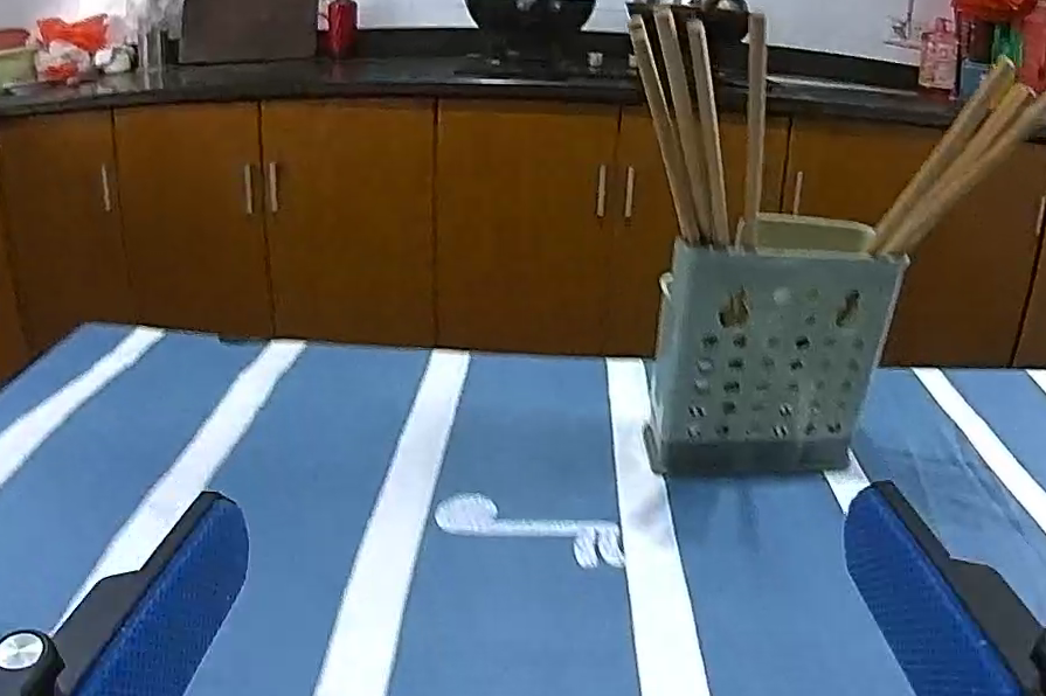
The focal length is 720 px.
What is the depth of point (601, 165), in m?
1.516
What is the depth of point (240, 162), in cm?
146.4
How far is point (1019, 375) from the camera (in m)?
0.557
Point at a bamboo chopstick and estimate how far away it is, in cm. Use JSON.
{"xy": [909, 200], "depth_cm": 37.0}
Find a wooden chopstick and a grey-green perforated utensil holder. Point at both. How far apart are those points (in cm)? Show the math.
Wooden chopstick: pixel (695, 32), depth ≈ 29.0 cm
Grey-green perforated utensil holder: pixel (773, 336), depth ≈ 38.7 cm
Gap in the image plane ≈ 15.0 cm
Depth gap = 38.7 - 29.0 = 9.7 cm
Distance = √(gap in the image plane² + depth gap²) = √(15.0² + 9.7²) = 17.9 cm
